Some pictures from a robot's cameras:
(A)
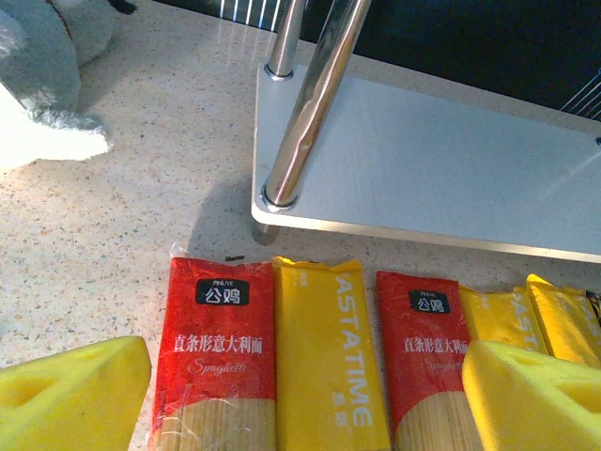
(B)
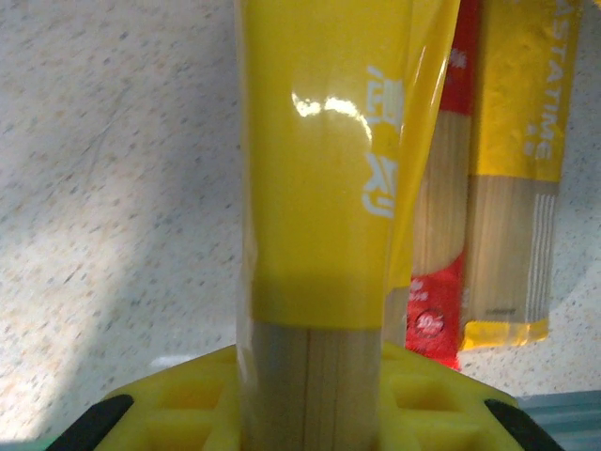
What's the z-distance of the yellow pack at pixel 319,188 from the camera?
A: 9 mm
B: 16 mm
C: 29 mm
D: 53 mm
D
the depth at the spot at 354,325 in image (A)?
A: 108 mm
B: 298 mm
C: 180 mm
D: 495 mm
B
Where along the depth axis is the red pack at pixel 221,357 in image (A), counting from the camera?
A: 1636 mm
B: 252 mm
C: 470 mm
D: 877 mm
B
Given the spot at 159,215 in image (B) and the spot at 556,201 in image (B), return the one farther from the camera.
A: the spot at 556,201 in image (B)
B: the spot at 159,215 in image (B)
A
